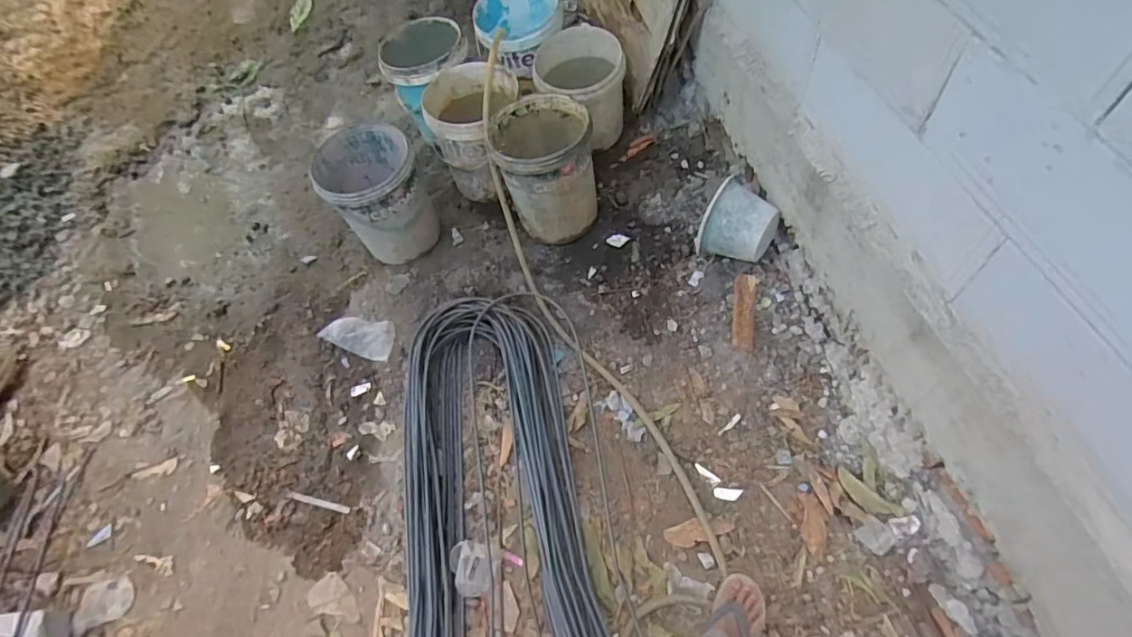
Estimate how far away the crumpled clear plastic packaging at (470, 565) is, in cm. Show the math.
Opposite edges: (470, 540), (470, 598)
True span ≈ 14.2 cm
Span in the image = 598 - 540 = 58 px
Focal length ≈ 540 px
Depth = focal length · true span / span in the image = 540 · 14.2 / 58 = 132.2 cm
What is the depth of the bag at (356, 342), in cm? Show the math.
Opposite edges: (317, 334), (393, 343)
True span ≈ 25.0 cm
Span in the image = √((393 - 317)² + (343 - 334)²) = 77 px
Depth = focal length · true span / span in the image = 540 · 25.0 / 77 = 175.3 cm
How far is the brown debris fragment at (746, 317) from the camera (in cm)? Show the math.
Opposite edges: (746, 274), (741, 350)
True span ≈ 21.7 cm
Span in the image = √((746 - 741)² + (350 - 274)²) = 76 px
Depth = focal length · true span / span in the image = 540 · 21.7 / 76 = 154.2 cm
